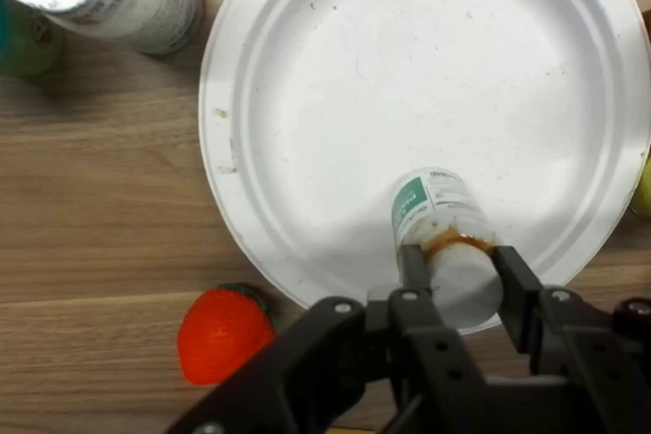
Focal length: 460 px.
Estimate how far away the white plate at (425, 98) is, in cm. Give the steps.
Real size ≈ 22.0 cm
Opposite edges: (200, 146), (649, 146)
Size in pixels = 649 − 200 = 449 px
Depth = focal length × real size ÷ size in pixels = 460 × 22.0 ÷ 449 = 22.5 cm
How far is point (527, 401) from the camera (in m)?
0.090
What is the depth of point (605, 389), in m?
0.085
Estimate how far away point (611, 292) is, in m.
0.269
